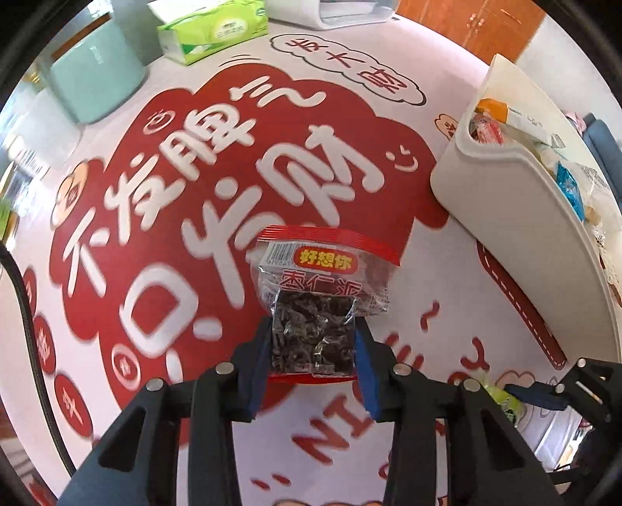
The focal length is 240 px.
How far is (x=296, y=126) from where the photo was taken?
0.16 metres

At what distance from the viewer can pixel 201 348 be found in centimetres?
11.9

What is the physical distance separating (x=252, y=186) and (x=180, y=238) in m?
0.06

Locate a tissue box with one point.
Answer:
(214, 28)

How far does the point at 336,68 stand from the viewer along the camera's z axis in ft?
0.62

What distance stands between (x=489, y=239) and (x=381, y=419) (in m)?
0.14

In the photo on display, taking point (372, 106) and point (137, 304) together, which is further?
point (372, 106)

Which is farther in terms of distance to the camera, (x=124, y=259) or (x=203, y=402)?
(x=124, y=259)

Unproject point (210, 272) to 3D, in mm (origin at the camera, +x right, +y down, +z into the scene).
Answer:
(-57, 5, 130)

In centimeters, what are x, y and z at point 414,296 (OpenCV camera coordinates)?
(6.3, 2.0, 13.4)

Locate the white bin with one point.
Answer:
[517, 217]

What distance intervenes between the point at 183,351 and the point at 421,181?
19.4 cm

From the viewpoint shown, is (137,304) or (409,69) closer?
(137,304)

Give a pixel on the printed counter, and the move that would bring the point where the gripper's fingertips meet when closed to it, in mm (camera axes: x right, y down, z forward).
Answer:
(155, 194), offset (-110, -84, 10)

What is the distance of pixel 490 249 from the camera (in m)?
0.14

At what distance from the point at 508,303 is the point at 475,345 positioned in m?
0.05

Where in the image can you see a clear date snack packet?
(324, 288)

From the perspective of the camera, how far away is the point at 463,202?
12.8 cm

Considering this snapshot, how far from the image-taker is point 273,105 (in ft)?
0.55

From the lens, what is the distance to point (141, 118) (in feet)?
0.53

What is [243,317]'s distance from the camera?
0.12m
